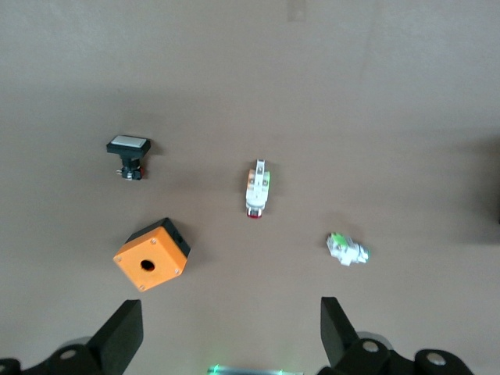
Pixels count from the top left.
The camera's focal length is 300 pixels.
Please say distance from gripper finger tip until the orange box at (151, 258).
Answer: 30.7 cm
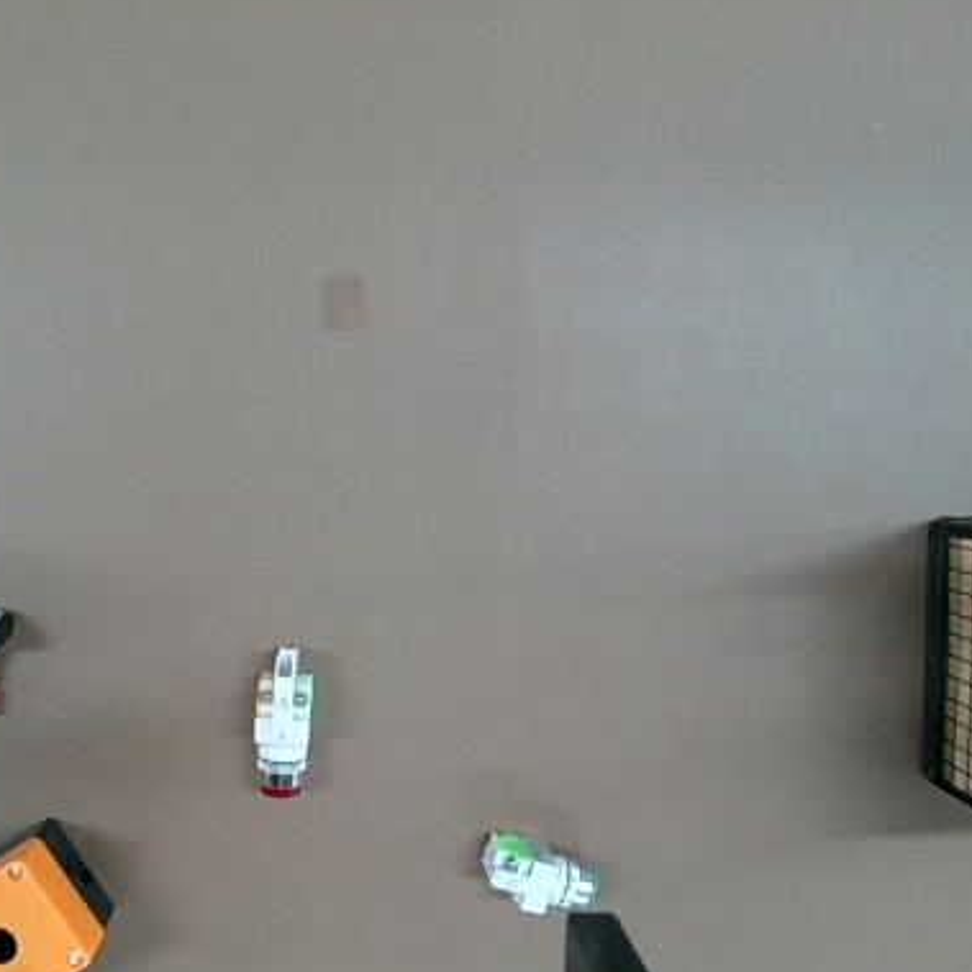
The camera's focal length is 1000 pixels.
Please say distance from gripper finger tip until the orange box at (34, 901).
Answer: 41.8 cm
